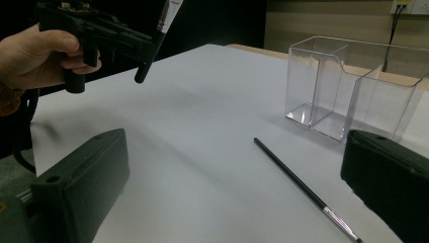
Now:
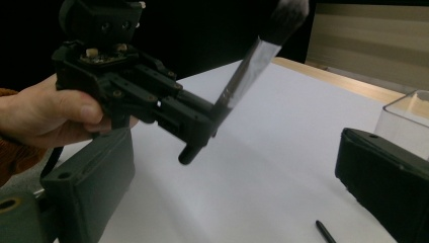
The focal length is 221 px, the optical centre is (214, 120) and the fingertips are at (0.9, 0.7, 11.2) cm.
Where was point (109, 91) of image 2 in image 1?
[84, 26]
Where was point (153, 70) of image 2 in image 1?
[110, 21]
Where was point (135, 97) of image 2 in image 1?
[101, 31]
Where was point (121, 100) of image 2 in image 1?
[93, 33]
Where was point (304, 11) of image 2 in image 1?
out of view
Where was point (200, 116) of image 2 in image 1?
[146, 41]
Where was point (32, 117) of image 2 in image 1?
[20, 54]
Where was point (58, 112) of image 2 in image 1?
[45, 45]
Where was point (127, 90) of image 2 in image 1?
[96, 27]
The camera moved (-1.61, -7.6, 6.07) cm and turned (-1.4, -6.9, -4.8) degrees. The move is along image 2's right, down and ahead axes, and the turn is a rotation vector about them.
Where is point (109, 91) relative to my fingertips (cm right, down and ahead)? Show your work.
Match in image 1: (84, 26)
Lens distortion: small
With the camera's turn undone = (84, 26) rotated by (1.4, 6.9, 4.8) degrees = (124, 16)
Parallax in y = 16 − 91 = -75 px
Pixels from centre = 16 − 120 = -104 px
Depth = (focal length × move down − pixels from centre × move ahead) ÷ parallax = (221 × (-7.6) − (-104) × 6.07) ÷ (-75) = (-1679.6 − (-631.28)) ÷ (-75) = -1048.32 ÷ (-75) = 14.0 cm
Right of the camera = (x − centre x) × depth ÷ focal length = (109 − 214) × 14.0 ÷ 221 = -6.7 cm
Down from the camera = (y − centre y) × depth ÷ focal length = (91 − 120) × 14.0 ÷ 221 = -1.8 cm
From the fingertips = (right, down, depth) − fingertips = (-6.7, -1.8, 14.0) − (0.9, 0.7, 11.2) = (-7.6, -2.5, 2.8) cm
Between the fingers? no
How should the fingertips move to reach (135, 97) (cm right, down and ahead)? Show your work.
Match in image 1: (101, 31)
Lens distortion: small
With the camera's turn undone = (101, 31) rotated by (1.4, 6.9, 4.8) degrees = (139, 22)
Parallax in y = 22 − 97 = -75 px
Pixels from centre = 22 − 120 = -98 px
Depth = (focal length × move down − pixels from centre × move ahead) ÷ parallax = (221 × (-7.6) − (-98) × 6.07) ÷ (-75) = (-1679.6 − (-594.86)) ÷ (-75) = -1084.74 ÷ (-75) = 14.5 cm
Right of the camera = (x − centre x) × depth ÷ focal length = (135 − 214) × 14.5 ÷ 221 = -5.2 cm
Down from the camera = (y − centre y) × depth ÷ focal length = (97 − 120) × 14.5 ÷ 221 = -1.5 cm
From the fingertips = (right, down, depth) − fingertips = (-5.2, -1.5, 14.5) − (0.9, 0.7, 11.2) = (-6.1, -2.2, 3.3) cm
Between the fingers? no
